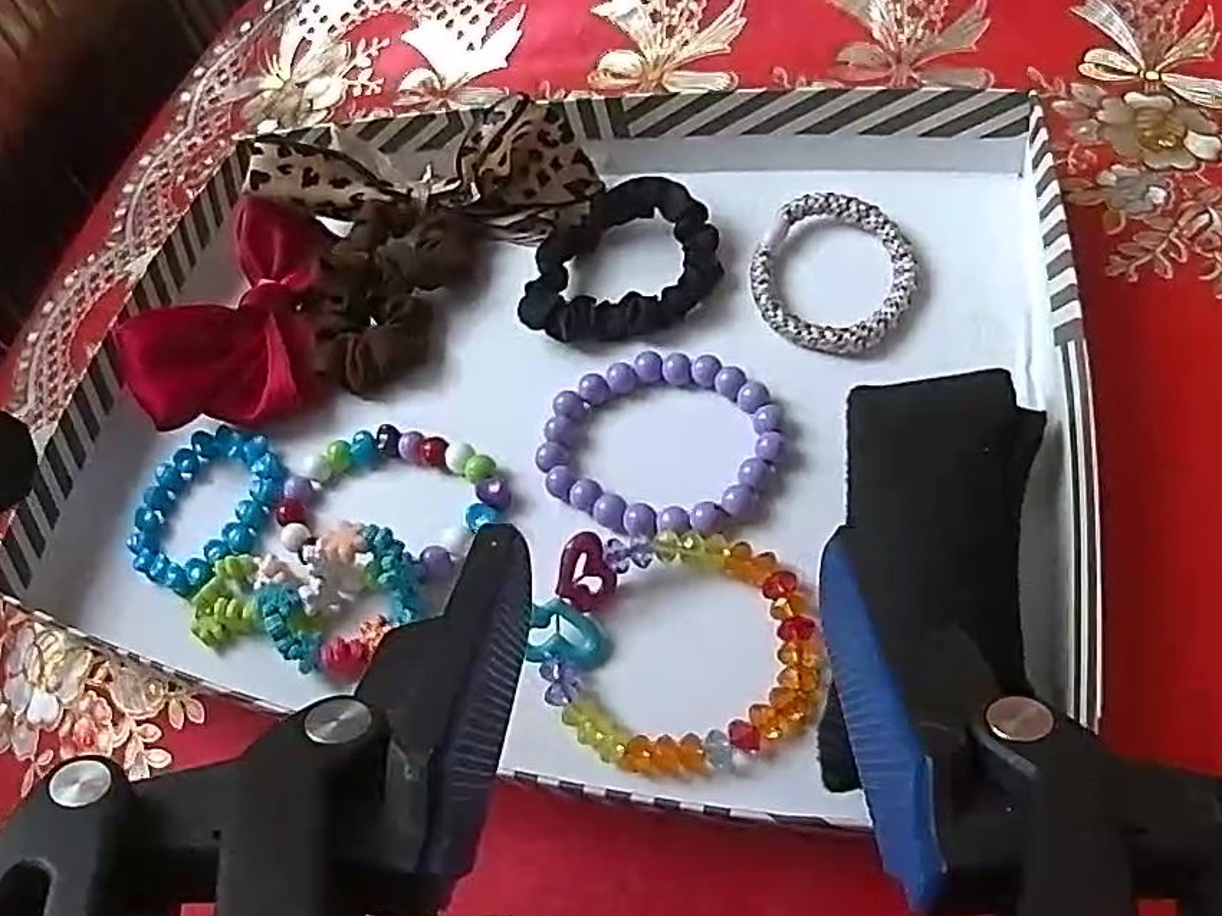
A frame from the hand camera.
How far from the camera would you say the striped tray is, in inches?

11.7 inches.

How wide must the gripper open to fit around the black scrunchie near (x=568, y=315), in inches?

2.6 inches.

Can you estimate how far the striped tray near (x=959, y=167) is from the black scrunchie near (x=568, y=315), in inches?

5.7 inches.

